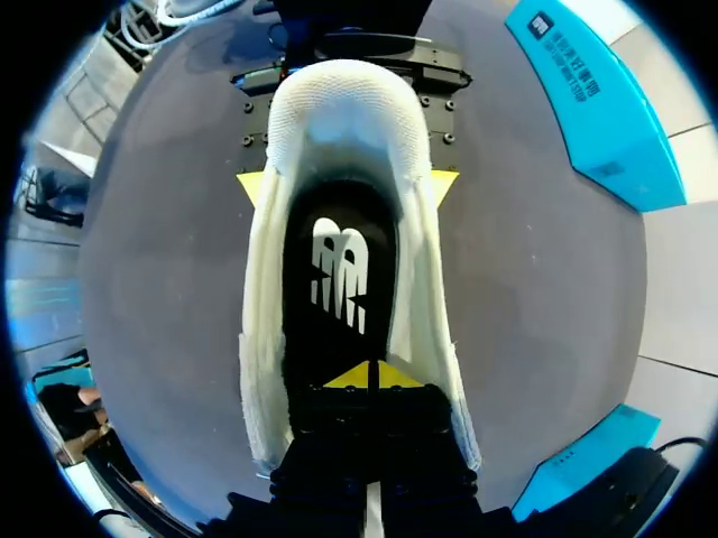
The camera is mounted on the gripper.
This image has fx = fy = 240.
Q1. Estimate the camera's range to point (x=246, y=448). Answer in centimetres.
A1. Close to 15.0 cm.

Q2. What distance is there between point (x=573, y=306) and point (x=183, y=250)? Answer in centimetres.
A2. The distance is about 38.0 cm.

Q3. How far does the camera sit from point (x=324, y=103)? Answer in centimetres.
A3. Roughly 4.9 cm from the viewpoint.

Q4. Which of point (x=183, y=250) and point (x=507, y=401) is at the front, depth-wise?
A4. Going with point (x=183, y=250).

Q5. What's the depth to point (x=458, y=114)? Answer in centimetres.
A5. Point (x=458, y=114) sits about 17.1 cm away.

